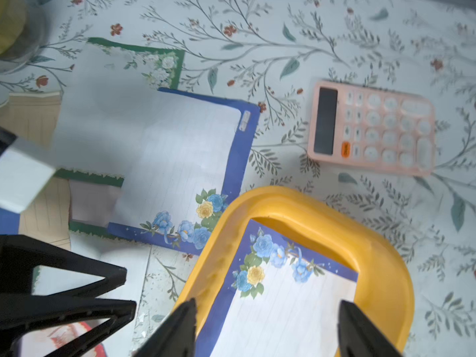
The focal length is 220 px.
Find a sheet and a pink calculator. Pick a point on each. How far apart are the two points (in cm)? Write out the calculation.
Sheet: at (271, 321), depth ≈ 22.2 cm
Pink calculator: at (371, 128), depth ≈ 25.5 cm
Difference across the image ≈ 21.9 cm
Depth difference = 25.5 - 22.2 = 3.3 cm
Distance = √(difference across the image² + depth difference²) = √(21.9² + 3.3²) = 22.1 cm
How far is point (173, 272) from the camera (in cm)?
24.1
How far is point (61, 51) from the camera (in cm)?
28.4
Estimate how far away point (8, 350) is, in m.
0.11
